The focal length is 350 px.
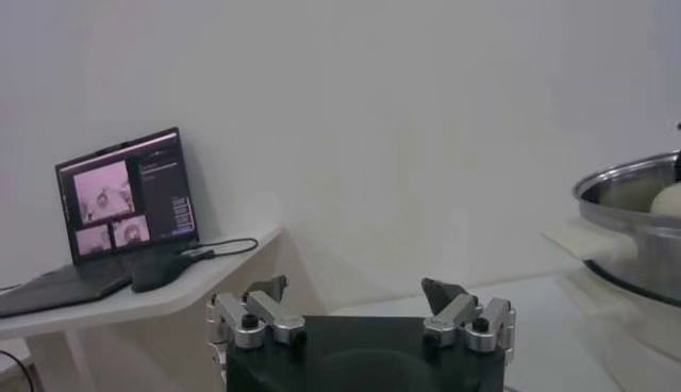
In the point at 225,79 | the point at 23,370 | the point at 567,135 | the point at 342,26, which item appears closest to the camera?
the point at 567,135

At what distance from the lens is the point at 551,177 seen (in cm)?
64.8

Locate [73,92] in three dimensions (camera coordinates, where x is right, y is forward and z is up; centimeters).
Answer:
(-65.5, 84.5, 25.7)

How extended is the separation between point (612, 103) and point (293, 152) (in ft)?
1.97

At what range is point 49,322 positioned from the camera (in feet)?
1.60

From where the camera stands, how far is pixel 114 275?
60.2cm

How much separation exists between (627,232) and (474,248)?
40.4cm

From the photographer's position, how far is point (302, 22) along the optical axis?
27.75 inches

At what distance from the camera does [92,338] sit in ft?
3.11

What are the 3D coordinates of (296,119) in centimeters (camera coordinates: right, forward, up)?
(-9.7, 73.8, 16.3)

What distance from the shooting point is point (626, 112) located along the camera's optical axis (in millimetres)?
608

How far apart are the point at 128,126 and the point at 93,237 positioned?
0.28m

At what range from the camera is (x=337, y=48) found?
69.8 cm

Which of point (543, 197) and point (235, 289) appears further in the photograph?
point (235, 289)

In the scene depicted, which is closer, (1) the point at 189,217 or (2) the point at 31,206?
(1) the point at 189,217

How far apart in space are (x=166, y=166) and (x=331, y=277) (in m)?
0.44

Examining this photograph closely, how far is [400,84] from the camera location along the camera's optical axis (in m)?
0.68

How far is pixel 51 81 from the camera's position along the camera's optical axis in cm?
85.3

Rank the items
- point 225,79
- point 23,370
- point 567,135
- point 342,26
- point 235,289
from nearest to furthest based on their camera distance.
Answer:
point 567,135 < point 342,26 < point 225,79 < point 235,289 < point 23,370

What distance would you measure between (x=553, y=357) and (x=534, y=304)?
0.455 ft

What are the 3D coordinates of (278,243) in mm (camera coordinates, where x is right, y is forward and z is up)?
(-144, 788, -103)

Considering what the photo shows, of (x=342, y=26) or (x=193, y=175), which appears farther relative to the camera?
(x=193, y=175)

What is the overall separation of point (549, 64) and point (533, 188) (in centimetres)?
22.3
